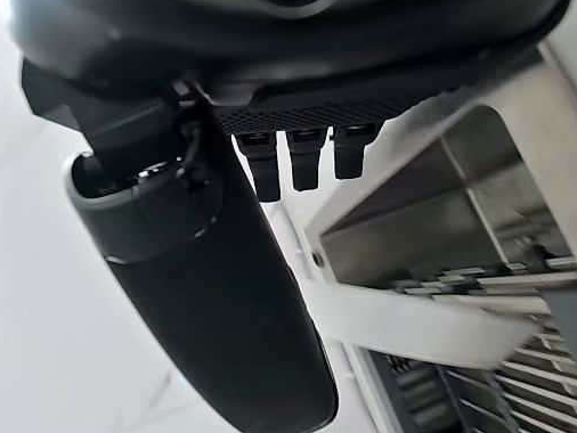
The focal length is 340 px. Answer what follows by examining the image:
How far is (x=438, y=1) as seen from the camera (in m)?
0.047

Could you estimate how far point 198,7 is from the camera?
43 millimetres

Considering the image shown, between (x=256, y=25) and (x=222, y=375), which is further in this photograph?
(x=222, y=375)

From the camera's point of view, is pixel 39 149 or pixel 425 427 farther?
pixel 39 149

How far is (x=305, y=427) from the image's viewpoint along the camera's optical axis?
0.085 m

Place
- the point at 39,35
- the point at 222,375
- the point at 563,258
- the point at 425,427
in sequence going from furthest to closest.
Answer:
the point at 425,427 → the point at 563,258 → the point at 222,375 → the point at 39,35

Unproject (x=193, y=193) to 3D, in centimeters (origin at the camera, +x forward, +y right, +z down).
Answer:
(6.1, -1.7, -0.4)

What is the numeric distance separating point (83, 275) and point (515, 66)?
0.566 metres

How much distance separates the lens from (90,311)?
0.494m

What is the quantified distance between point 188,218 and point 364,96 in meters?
0.039

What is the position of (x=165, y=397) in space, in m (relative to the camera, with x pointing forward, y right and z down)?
(0.484, -0.179, 0.263)

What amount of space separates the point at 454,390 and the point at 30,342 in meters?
0.553

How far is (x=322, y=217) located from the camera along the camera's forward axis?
0.341 metres

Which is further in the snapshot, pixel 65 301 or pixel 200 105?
pixel 65 301

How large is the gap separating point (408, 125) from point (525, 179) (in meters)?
0.050

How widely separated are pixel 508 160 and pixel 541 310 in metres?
0.068

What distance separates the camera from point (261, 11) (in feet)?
0.148

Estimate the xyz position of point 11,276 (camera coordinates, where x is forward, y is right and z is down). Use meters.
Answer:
(0.482, -0.417, 0.090)

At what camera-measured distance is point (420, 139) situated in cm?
15.9

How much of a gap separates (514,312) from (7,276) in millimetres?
614

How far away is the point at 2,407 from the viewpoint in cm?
44.4

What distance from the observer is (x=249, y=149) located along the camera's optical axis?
14.1cm

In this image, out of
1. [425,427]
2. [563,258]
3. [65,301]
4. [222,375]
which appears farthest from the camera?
[65,301]
